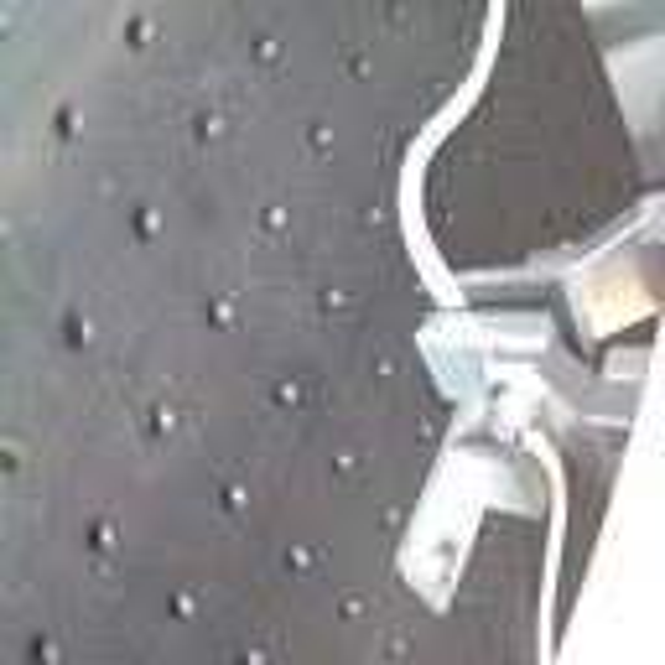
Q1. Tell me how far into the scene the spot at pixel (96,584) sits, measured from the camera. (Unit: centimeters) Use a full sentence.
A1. Looking through the camera, the spot at pixel (96,584) is about 11.6 centimeters away.

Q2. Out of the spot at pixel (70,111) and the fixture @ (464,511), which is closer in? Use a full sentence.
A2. Checking the spot at pixel (70,111) against the fixture @ (464,511), the one with less depth is the spot at pixel (70,111).

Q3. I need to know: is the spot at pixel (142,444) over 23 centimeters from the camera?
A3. No.

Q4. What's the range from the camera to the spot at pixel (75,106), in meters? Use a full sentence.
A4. From the lens, the spot at pixel (75,106) is about 0.113 meters away.

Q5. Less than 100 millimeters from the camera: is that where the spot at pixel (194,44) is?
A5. No.

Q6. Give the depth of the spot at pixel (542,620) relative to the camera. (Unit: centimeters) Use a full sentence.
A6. The camera sees the spot at pixel (542,620) at a depth of 22.7 centimeters.

